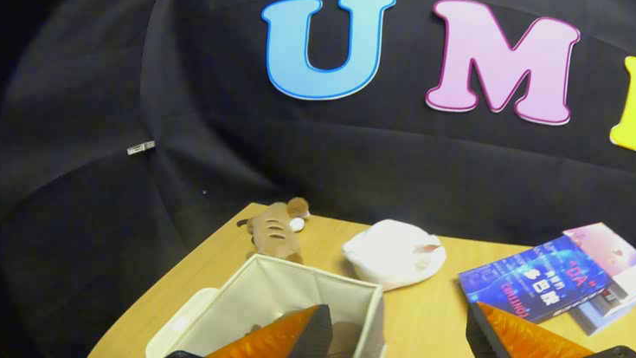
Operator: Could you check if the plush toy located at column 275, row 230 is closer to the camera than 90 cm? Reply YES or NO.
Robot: YES
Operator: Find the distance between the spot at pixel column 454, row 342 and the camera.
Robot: About 34.1 cm from the camera.
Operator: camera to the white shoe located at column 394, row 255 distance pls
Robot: Its depth is about 44.1 cm.
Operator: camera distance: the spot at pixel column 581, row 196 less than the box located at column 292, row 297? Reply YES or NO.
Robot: NO
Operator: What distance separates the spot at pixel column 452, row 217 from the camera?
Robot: Depth: 66.7 cm.
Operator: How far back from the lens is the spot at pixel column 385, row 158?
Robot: I'd estimate 67.2 cm.
